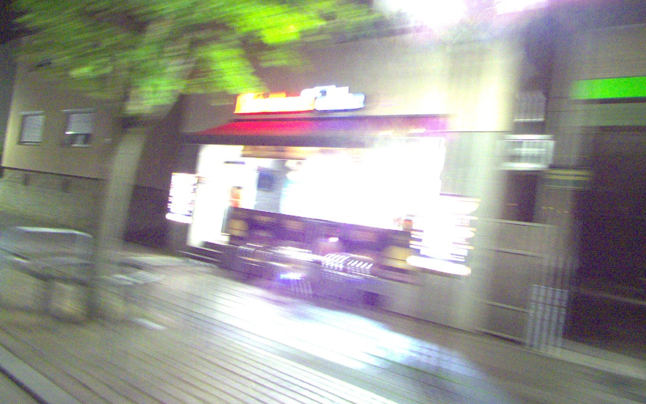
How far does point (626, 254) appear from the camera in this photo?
120 ft

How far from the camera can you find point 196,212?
10.4 m

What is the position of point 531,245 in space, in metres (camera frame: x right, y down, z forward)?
(3.29, 0.65, 5.87)

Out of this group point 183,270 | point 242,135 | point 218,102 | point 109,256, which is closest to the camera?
point 109,256

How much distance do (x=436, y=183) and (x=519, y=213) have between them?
3.61 metres

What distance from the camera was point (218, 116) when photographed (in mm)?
10215

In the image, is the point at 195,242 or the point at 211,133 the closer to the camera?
the point at 211,133

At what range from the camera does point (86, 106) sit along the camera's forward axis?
14.1 m

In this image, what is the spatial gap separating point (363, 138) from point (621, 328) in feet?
25.3

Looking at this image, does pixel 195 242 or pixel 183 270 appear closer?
pixel 183 270

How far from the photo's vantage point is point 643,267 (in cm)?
3540

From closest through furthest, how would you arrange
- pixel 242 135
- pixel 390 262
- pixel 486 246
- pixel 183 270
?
pixel 486 246 → pixel 390 262 → pixel 242 135 → pixel 183 270

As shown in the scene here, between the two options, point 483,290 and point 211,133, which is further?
point 211,133

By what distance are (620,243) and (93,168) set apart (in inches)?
1755

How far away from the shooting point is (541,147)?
643 centimetres

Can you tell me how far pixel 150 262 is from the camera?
9036mm

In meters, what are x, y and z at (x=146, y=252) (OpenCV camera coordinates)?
(-4.65, 1.29, 10.40)

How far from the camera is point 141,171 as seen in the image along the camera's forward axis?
13.8m

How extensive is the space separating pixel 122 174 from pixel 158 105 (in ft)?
2.87

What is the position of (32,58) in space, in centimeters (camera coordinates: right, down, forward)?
(-386, -182, 547)

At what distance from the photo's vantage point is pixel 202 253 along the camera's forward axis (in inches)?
398

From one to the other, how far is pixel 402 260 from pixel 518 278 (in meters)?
1.98

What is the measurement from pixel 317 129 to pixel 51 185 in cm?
1270
